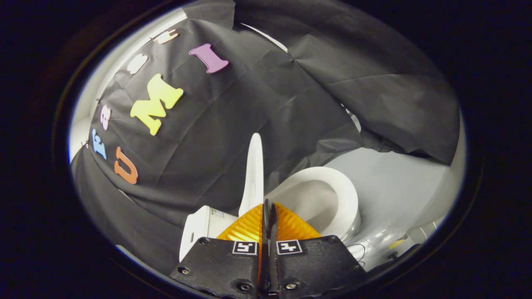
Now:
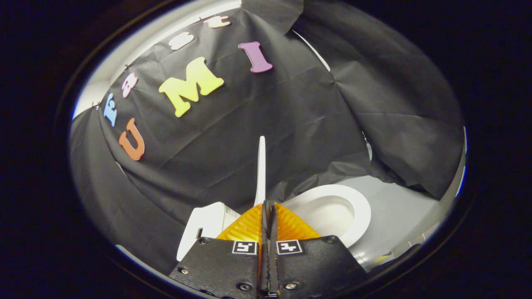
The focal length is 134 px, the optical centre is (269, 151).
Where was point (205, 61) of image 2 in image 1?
[162, 77]
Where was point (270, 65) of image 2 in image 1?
[226, 62]
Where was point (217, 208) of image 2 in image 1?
[203, 211]
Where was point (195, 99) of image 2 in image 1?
[163, 114]
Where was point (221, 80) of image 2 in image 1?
[180, 90]
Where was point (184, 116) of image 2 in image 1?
[159, 133]
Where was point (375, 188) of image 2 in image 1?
[371, 162]
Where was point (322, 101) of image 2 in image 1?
[287, 82]
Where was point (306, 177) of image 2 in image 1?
[297, 162]
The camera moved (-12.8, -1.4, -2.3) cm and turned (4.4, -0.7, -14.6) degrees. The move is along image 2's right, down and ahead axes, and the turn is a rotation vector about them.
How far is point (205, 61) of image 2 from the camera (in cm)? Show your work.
Match in image 1: (162, 77)
Lens distortion: too large to triangulate
Depth ≈ 60.2 cm
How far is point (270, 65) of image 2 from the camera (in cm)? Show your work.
Match in image 1: (226, 62)
Lens distortion: too large to triangulate
Depth ≈ 73.3 cm
